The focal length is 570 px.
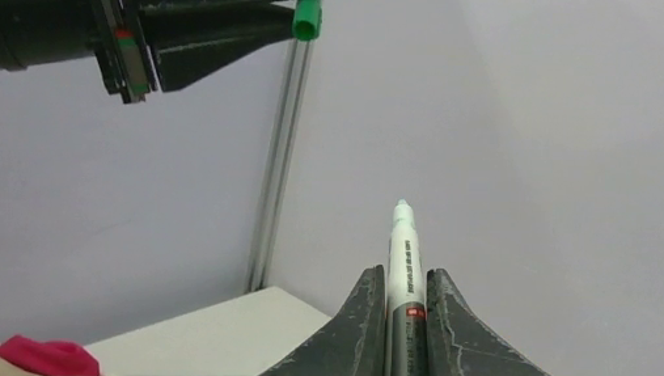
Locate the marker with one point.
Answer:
[401, 278]

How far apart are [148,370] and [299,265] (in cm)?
34.5

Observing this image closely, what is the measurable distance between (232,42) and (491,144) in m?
0.598

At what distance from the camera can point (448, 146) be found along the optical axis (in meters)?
0.848

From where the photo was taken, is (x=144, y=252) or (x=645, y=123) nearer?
(x=645, y=123)

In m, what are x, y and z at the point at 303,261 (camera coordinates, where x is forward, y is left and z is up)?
(1.053, 0.049, -0.135)

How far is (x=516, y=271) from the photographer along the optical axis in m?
0.798

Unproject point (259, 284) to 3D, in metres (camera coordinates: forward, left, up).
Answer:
(1.113, 0.134, -0.187)

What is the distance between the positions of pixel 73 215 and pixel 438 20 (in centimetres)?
57.2

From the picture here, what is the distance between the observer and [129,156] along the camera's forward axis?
827 millimetres

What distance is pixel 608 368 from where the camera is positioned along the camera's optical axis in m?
0.726

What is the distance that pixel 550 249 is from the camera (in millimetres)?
763

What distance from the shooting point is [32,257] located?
77.1 centimetres

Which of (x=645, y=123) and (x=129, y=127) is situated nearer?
(x=645, y=123)

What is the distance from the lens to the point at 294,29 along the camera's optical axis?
0.271 m

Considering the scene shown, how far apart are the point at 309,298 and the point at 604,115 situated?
604 mm

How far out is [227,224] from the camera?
1.021m

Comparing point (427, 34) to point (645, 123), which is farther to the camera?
point (427, 34)
